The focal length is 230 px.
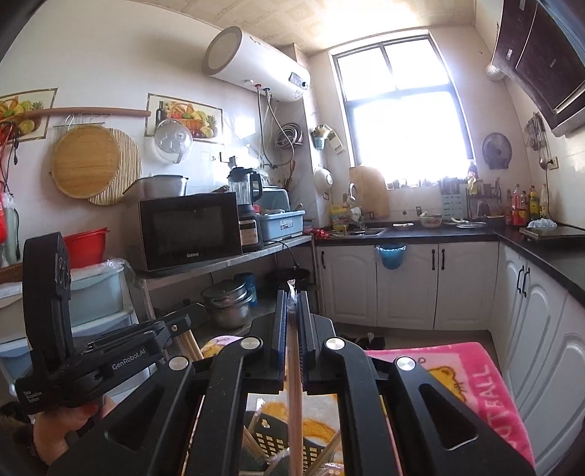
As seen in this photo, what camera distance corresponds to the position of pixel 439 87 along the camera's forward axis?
1.439 m

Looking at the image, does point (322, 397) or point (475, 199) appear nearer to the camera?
point (322, 397)

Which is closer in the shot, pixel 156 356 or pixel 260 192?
pixel 156 356

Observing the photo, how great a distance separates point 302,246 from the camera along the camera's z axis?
166.7 cm

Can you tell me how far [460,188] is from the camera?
1445mm

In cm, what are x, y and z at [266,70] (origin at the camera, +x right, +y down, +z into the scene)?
(-18.0, -118.7, 130.3)

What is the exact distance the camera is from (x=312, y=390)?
65 millimetres

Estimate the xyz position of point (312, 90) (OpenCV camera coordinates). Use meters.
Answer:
(0.203, -1.466, 1.949)

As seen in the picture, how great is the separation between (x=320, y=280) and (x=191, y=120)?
141.1 centimetres

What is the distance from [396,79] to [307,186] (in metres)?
1.431

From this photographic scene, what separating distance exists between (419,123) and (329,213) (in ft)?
3.981

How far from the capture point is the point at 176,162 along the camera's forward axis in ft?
3.633

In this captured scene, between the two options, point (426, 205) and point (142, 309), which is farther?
point (426, 205)

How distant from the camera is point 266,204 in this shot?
5.244ft

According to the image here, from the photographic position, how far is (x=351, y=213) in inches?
69.76

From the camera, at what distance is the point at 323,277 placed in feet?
5.394

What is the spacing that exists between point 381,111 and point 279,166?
44.29 inches
